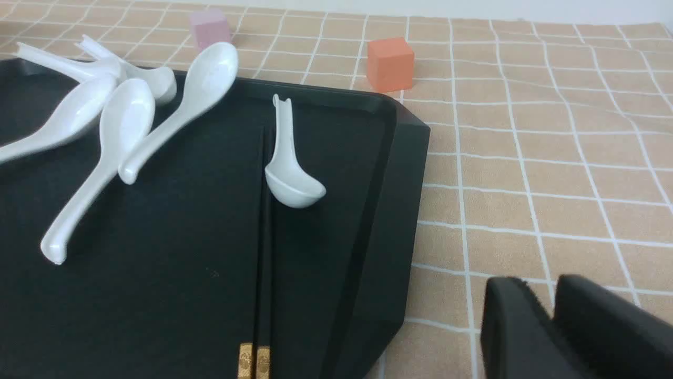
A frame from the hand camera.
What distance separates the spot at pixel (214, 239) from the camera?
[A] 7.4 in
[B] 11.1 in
[B]
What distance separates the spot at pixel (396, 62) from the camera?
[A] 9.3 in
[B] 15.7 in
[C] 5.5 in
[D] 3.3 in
[B]
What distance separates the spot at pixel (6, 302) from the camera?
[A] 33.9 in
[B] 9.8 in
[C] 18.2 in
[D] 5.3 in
[B]
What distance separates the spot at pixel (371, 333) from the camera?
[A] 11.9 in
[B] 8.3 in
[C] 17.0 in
[B]
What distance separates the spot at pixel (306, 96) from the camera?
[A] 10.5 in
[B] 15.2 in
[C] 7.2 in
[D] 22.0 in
[B]
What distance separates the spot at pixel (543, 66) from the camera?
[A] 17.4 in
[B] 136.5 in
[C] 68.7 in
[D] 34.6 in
[A]
